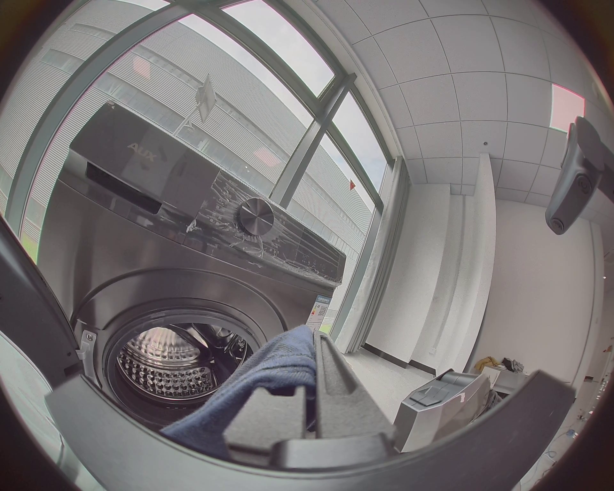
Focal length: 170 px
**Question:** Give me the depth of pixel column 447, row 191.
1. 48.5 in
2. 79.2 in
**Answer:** 2

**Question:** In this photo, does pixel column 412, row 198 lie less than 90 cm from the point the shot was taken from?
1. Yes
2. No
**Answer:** 2

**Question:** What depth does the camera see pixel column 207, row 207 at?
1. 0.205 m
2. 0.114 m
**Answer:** 1

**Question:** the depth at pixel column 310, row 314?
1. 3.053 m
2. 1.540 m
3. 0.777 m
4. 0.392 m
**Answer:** 4

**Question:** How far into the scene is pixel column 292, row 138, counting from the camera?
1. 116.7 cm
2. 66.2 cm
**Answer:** 1

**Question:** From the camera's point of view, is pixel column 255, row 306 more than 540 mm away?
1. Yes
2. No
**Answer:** 2

